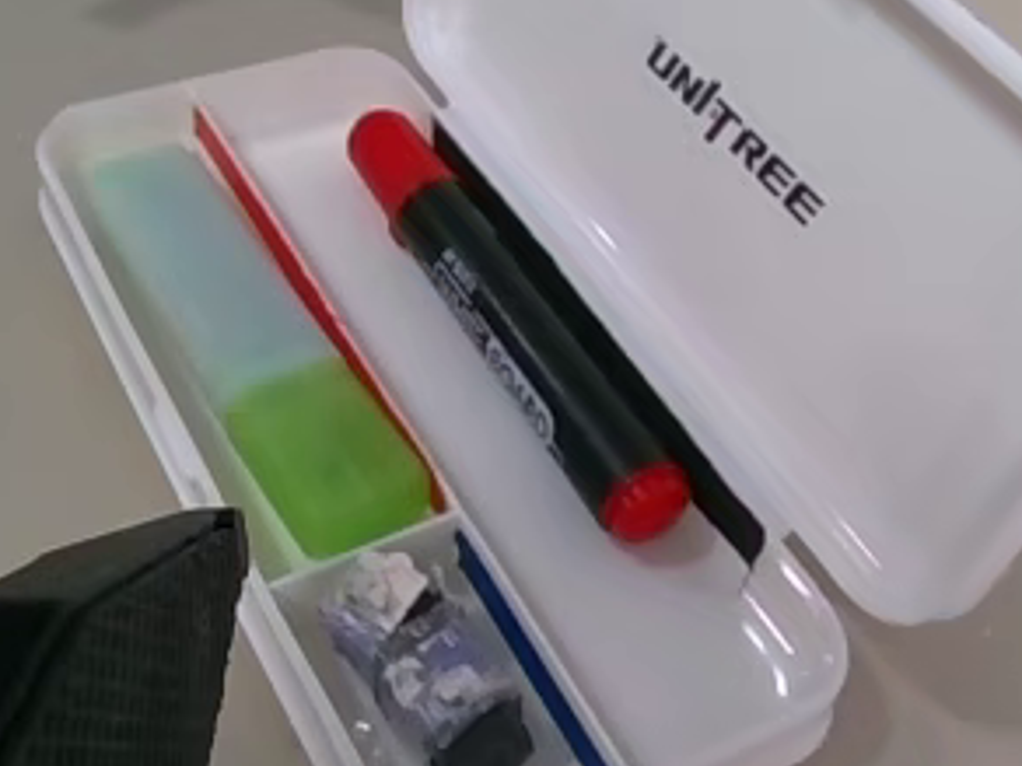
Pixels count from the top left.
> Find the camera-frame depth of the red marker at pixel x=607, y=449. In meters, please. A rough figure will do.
0.26 m
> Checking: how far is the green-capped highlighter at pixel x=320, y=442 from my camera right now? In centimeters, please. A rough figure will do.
26 cm
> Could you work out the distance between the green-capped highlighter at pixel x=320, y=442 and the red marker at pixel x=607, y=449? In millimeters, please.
54 mm
